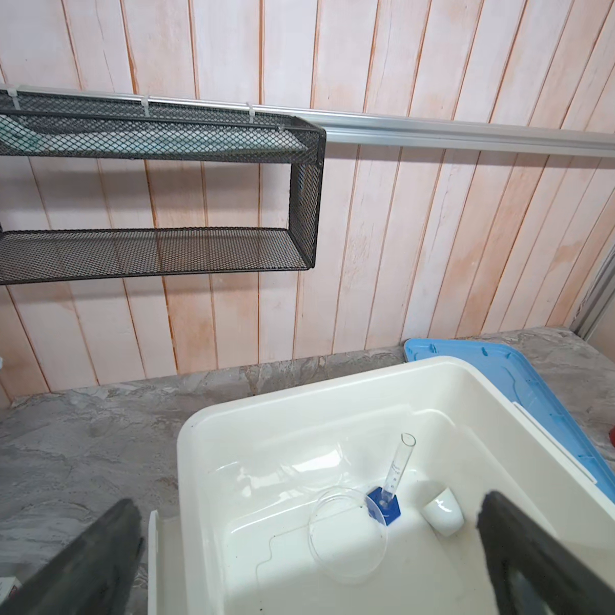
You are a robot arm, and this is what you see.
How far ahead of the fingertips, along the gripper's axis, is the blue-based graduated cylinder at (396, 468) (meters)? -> 0.209
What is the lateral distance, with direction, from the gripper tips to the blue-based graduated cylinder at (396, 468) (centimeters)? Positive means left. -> -10.1
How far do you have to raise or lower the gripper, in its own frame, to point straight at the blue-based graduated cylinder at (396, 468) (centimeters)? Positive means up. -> -22.4
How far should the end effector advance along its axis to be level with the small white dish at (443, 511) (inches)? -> 8.0
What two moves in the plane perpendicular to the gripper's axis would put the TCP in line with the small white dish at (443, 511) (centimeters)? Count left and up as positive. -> -16.3, -28.6
